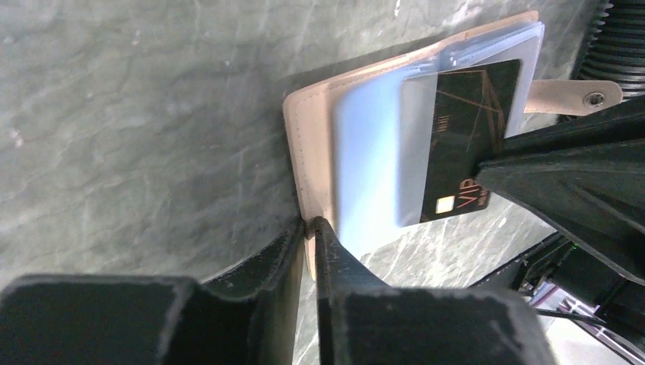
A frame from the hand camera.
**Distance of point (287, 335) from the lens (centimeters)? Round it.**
approx. 9 centimeters

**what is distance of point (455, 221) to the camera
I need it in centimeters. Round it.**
approx. 24 centimeters

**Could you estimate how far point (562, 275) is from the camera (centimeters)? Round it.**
approx. 42 centimeters

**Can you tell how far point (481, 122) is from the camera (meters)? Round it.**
approx. 0.15 meters

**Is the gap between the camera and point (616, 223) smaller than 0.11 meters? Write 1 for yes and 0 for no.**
0

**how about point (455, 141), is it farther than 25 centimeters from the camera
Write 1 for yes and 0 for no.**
0

